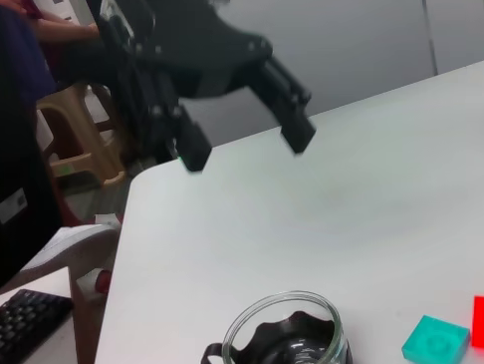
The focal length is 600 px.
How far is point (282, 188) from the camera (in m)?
0.609
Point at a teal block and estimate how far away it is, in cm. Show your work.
Pixel: (437, 343)
Endpoints: (410, 335), (463, 354)
Apparent size = √((463 - 410)² + (354 - 335)²) = 56 px
True size ≈ 3.3 cm
Depth = focal length · true size / apparent size = 600 · 3.3 / 56 = 35.4 cm
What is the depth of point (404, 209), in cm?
51.9
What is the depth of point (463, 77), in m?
0.713
